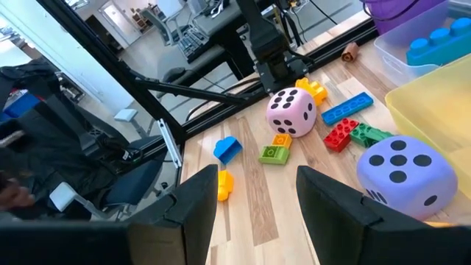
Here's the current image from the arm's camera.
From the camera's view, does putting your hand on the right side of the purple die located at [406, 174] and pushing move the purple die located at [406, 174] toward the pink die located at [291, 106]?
Yes.

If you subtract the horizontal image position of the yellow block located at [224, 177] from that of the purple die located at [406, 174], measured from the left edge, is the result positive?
Yes.

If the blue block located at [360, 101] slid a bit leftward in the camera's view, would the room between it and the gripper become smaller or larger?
Smaller.

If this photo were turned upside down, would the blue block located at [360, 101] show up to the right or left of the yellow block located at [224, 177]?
Left.

